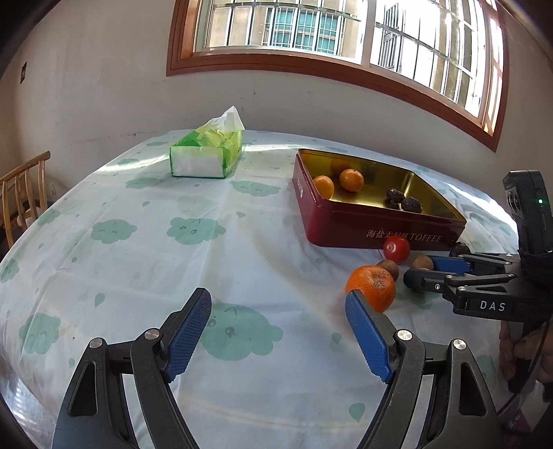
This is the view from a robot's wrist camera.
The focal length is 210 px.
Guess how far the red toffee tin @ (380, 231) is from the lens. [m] 0.207
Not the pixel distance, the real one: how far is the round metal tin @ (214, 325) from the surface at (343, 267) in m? No round metal tin in this image.
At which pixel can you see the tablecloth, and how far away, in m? (138, 242), 0.185 metres
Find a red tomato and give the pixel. (396, 249)
